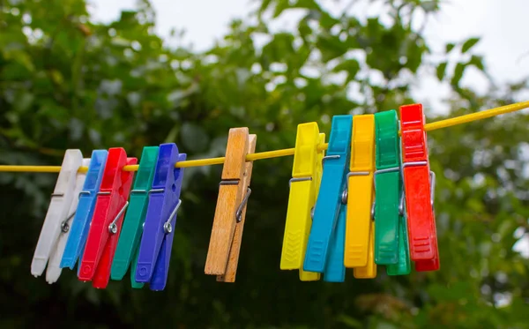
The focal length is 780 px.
The camera is separated from the yellow clothespin at pixel (x=361, y=199) by 0.355 meters.
The white clothespin at pixel (x=59, y=216) sits 0.418 meters from the camera.
Along the camera's viewing axis, the blue clothespin at pixel (x=331, y=207) is 0.358 meters out.
The depth gap between the clothespin at pixel (x=418, y=189) and the farther surface at (x=377, y=41) is 0.205 meters.
The photo places the surface at (x=325, y=235) at a depth of 0.351 meters.
